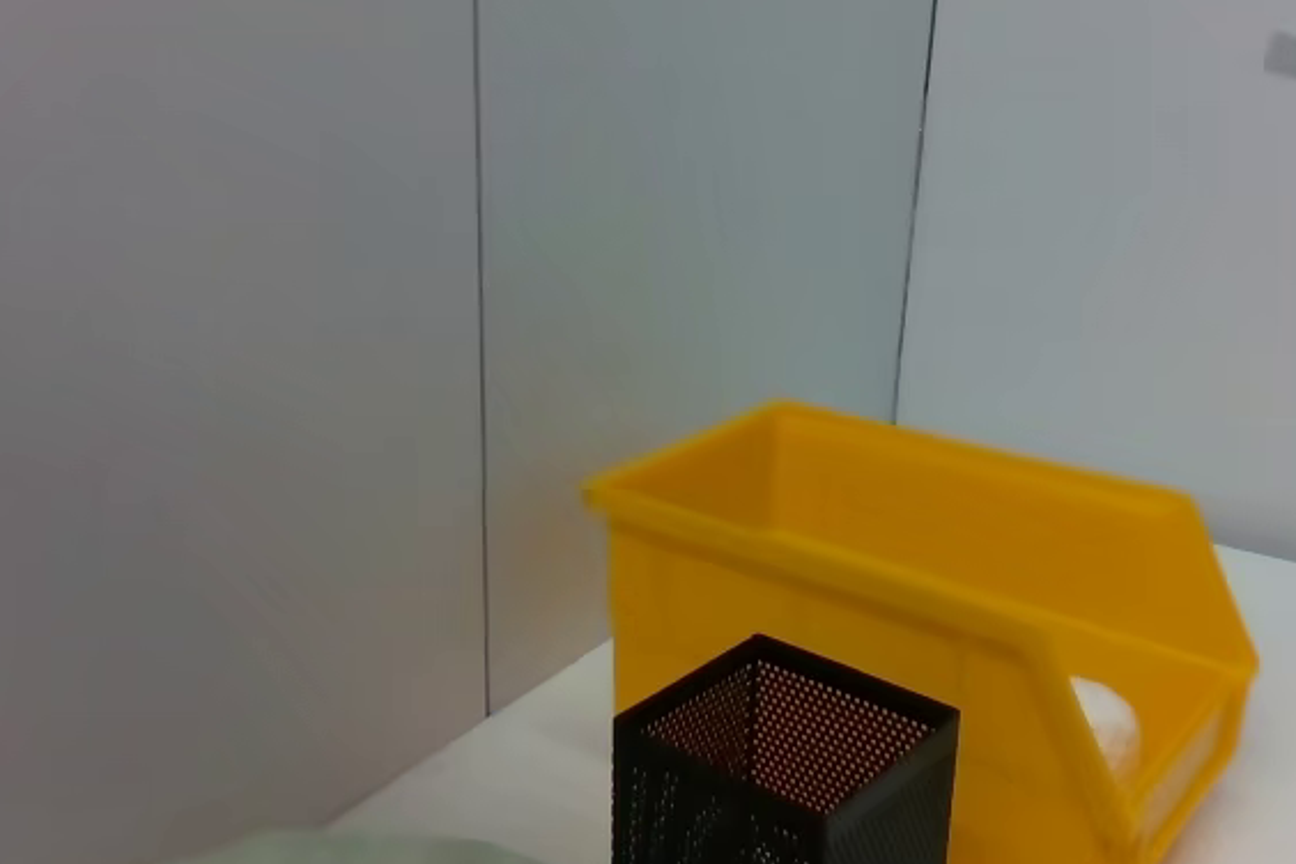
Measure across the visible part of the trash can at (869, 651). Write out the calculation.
Actual size ≈ 24.3 cm
Opposite edges: (608, 591), (1239, 737)
Apparent size = √((1239 − 608)² + (737 − 591)²) = 648 px
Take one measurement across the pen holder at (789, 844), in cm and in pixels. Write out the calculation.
Actual size ≈ 9.6 cm
Opposite edges: (613, 814), (948, 827)
Apparent size = √((948 − 613)² + (827 − 814)²) = 335 px
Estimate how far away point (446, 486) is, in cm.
55.4
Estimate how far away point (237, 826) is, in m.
0.503
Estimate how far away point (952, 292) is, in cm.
86.4
